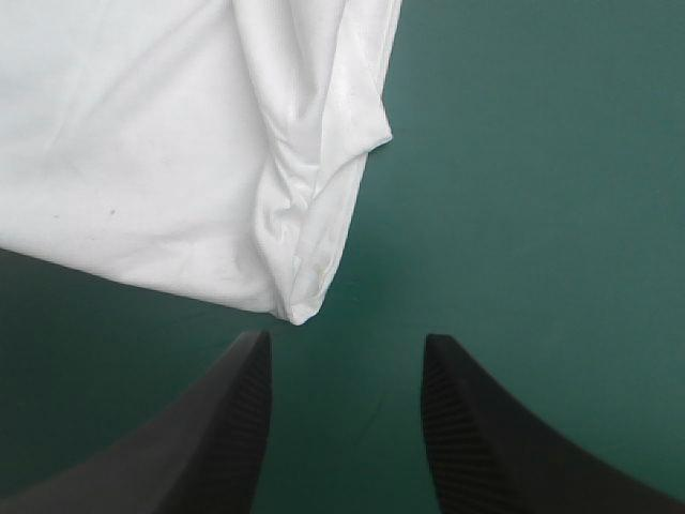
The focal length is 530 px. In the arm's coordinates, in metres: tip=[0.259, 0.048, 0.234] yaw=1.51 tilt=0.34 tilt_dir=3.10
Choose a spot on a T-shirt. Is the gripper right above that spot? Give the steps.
T-shirt: at (303, 304)
Spot straight below the gripper: (344, 288)
Error right in the image ≈ -0.022 m
Error up in the image ≈ -0.008 m
Image right, in the arm's axes = (cos(yaw), sin(yaw)) = (cos(1.51), sin(1.51)) = (0.061, 0.998)
Image up, in the arm's axes = (-sin(yaw), cos(yaw)) = (-0.998, 0.061)
Move = error right · image right + error up · image up = -0.022 · (0.061, 0.998) + (-0.008) · (-0.998, 0.061) = (0.007, -0.022) m
New position = tip + move = (0.259, 0.048) + (0.007, -0.022) = (0.266, 0.026) m
Distance to move = √(0.007² + (-0.022)²) = 0.023 m
Lined up (within 0.02 m)? 0.023 ≥ 0.02, so no
